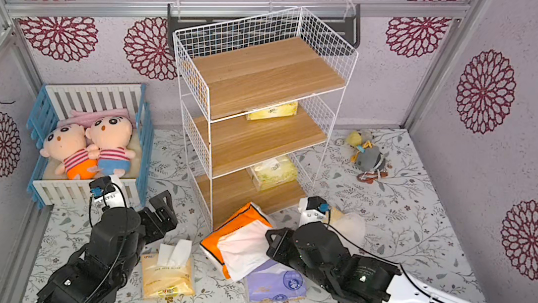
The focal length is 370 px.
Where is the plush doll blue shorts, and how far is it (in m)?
(112, 136), 1.009 m
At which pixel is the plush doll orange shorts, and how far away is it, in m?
(68, 145), 1.020 m
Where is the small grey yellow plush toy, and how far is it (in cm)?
(368, 158), 108.6 cm
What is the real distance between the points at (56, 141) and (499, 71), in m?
1.14
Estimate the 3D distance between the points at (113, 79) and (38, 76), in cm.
21.5
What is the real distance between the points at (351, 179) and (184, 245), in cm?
56.0
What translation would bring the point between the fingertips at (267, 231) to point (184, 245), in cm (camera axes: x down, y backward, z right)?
4.3, -6.5, -18.4
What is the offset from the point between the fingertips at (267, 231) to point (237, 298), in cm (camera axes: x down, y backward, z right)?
17.6, -8.5, -5.9
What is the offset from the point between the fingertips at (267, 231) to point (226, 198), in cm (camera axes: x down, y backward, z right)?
-4.6, -25.8, -8.2
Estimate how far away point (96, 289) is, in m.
0.51
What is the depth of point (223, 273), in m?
0.77
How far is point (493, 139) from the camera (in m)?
0.92
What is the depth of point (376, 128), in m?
1.25
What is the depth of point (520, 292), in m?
0.83
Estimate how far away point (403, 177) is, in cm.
111.3
